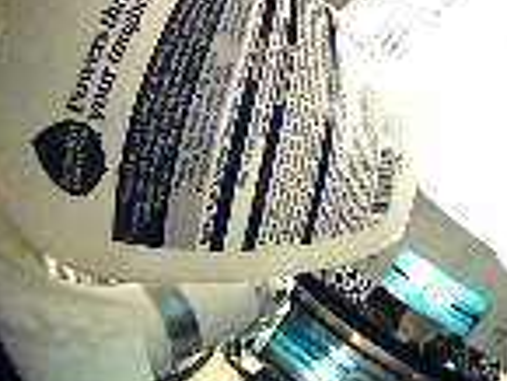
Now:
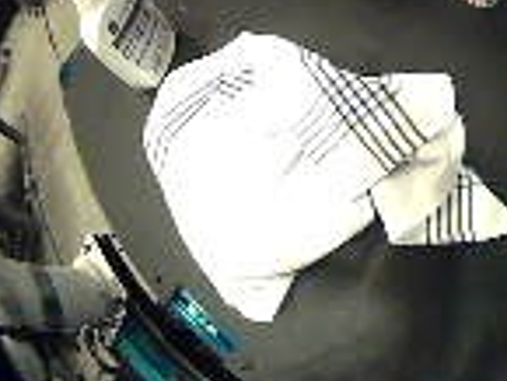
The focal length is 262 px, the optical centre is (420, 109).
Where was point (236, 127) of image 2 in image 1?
[463, 44]
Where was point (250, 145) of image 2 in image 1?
[489, 60]
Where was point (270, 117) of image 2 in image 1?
[506, 25]
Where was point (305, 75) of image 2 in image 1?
out of view
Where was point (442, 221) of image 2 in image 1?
out of view
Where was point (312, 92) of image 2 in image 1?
out of view
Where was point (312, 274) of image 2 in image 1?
out of view
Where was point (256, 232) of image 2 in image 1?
out of view
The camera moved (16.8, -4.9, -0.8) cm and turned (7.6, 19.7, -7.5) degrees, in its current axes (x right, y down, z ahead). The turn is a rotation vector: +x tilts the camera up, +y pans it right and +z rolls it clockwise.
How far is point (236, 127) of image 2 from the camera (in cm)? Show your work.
In image 1: (463, 44)
Lens distortion: too large to triangulate
Estimated depth: about 25.7 cm
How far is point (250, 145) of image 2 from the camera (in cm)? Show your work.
In image 1: (489, 60)
Lens distortion: too large to triangulate
Estimated depth: about 25.3 cm
